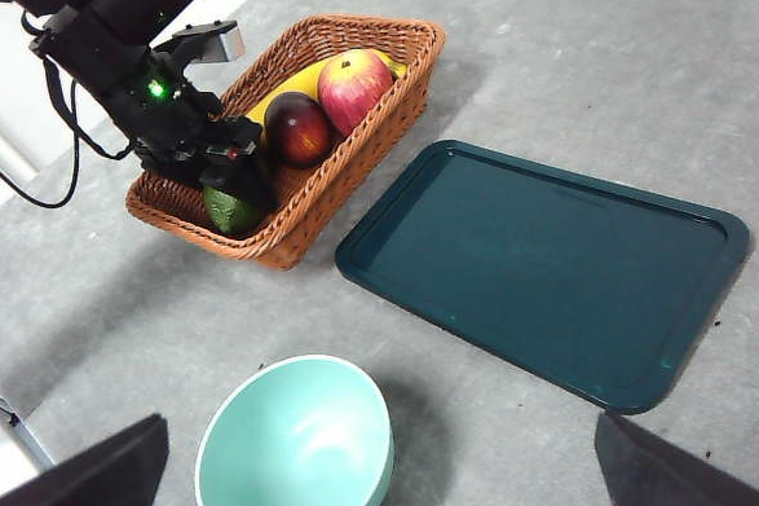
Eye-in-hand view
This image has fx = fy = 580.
If x were measured leftward from the right edge, which of the dark tray at pixel 539,268 and the image centre would have the higher x, the centre or the object?
the centre

Would the horizontal pixel coordinate of the centre be smaller than that of the dark tray at pixel 539,268?
yes

Suppose the avocado at pixel 230,209 gets nudged to the right in the picture; would it end up more centred?
yes

